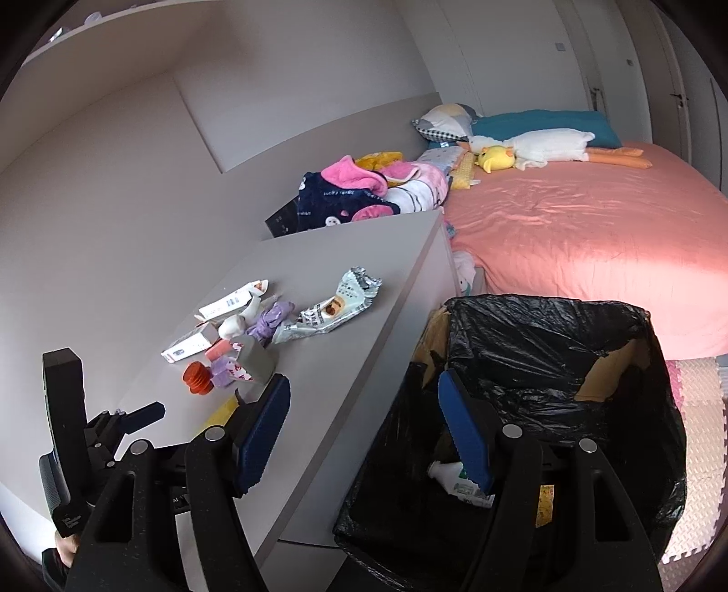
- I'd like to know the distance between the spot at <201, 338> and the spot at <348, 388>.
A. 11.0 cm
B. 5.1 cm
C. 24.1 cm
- C
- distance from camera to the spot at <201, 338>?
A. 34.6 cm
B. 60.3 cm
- A
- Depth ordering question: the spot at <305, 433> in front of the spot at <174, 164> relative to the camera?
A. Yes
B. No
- A
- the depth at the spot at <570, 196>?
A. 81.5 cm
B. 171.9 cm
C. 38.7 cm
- A
